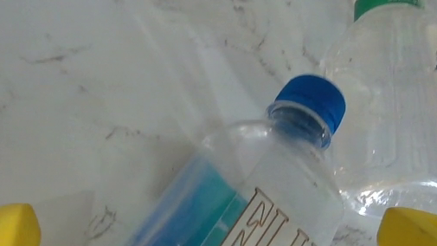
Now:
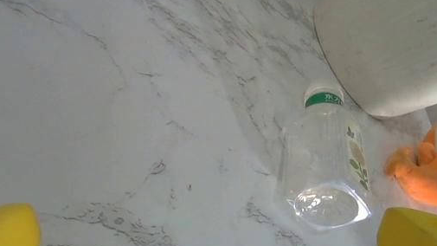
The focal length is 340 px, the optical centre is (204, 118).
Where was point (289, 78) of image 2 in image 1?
out of view
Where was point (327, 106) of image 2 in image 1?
[393, 12]
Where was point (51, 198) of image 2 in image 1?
out of view
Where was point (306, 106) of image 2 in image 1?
[357, 13]
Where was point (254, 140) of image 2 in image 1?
hidden
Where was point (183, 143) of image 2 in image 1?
[144, 159]
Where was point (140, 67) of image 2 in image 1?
[37, 51]
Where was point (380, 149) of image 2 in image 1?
out of view
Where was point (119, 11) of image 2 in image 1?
out of view
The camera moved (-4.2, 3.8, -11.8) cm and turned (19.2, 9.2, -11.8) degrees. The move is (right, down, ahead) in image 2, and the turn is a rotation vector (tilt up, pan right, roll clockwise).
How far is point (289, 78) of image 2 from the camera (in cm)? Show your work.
Match in image 1: out of view, so can't triangulate
Depth ≈ 38.5 cm
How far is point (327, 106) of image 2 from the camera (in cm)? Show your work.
Match in image 1: (393, 12)
Lens distortion: small
Without the rotation = (393, 12) rotated by (-19.2, -9.2, 11.8) degrees = (327, 163)
Shift in y = 163 - 106 = 57 px
Pixels from centre = 163 - 118 = 45 px
Depth = (focal length × move down - pixels from centre × move ahead) / shift = (340 × 3.8 - 45 × (-11.8)) / 57 = (1292 - (-531)) / 57 = 1823 / 57 = 32.0 cm
